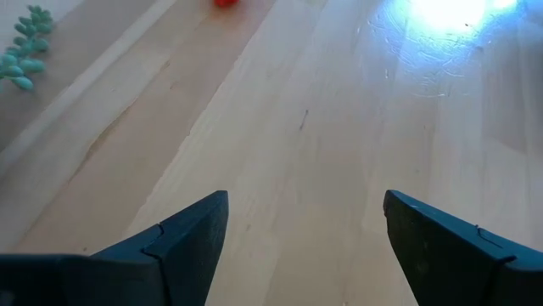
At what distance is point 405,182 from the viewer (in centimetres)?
22.3

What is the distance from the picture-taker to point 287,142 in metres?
0.214

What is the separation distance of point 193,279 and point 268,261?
4.14 inches

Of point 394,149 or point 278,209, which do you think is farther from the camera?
point 394,149

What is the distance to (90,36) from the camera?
218 millimetres

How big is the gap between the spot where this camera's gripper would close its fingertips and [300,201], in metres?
0.087

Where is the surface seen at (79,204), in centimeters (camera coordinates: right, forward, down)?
(-11.7, 16.4, 2.9)

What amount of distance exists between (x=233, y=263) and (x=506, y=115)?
308 mm

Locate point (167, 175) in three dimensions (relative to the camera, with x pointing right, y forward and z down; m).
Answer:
(-0.071, 0.183, 0.013)

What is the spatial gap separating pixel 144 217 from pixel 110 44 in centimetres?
14.6

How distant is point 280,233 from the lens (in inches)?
7.17

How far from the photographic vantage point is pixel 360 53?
0.278 meters

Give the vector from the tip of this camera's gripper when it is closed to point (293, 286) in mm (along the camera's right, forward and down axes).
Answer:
(2, 60, 62)

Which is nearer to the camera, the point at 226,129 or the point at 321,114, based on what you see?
the point at 226,129

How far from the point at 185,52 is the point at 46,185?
140 mm

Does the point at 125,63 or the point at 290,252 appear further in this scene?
the point at 125,63

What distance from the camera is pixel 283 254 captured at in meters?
0.176

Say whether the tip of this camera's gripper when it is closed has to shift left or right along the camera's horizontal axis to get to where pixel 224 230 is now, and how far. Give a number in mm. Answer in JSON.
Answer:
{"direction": "left", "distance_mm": 29}

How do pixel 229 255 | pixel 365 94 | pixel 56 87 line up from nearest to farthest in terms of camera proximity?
pixel 229 255, pixel 56 87, pixel 365 94

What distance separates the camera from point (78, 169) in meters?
0.172

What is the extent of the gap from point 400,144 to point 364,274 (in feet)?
0.382

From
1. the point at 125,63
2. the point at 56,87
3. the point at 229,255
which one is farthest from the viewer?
the point at 125,63

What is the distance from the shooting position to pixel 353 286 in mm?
177

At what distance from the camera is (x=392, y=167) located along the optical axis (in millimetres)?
226

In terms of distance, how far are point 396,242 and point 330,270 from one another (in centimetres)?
10.6

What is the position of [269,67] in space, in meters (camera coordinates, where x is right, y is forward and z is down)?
(-0.004, 0.245, -0.079)

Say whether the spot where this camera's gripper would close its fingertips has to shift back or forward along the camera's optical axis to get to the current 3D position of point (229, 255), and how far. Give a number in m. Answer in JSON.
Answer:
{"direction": "forward", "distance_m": 0.060}
